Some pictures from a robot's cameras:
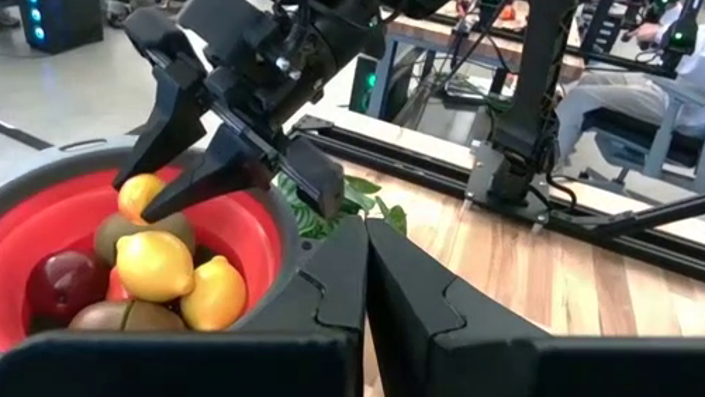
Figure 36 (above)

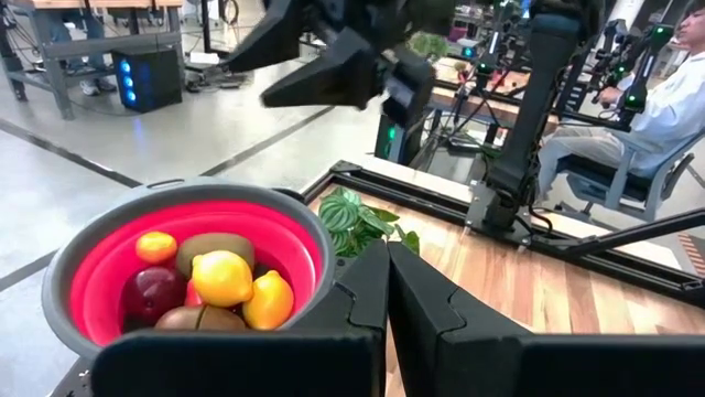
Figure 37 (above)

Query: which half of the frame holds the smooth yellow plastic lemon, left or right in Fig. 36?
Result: left
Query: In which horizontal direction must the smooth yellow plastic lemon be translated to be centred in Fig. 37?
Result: right
